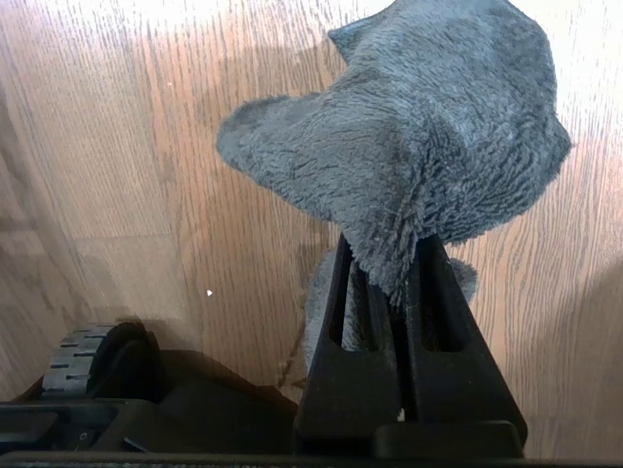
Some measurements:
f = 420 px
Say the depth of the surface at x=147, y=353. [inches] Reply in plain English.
The camera is separated from the surface at x=147, y=353 by 22.7 inches.
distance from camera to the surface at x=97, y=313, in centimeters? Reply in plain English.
From the lens, the surface at x=97, y=313 is about 59.3 centimeters away.
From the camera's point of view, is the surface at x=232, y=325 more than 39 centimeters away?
Yes
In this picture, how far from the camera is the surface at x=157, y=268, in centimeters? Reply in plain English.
Relative to the camera, the surface at x=157, y=268 sits at a depth of 55.6 centimeters.
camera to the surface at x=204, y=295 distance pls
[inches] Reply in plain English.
Measured from the camera, the surface at x=204, y=295 is 22.1 inches away.
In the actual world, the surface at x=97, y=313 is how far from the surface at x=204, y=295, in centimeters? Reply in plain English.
The surface at x=97, y=313 and the surface at x=204, y=295 sit about 15.5 centimeters from each other.
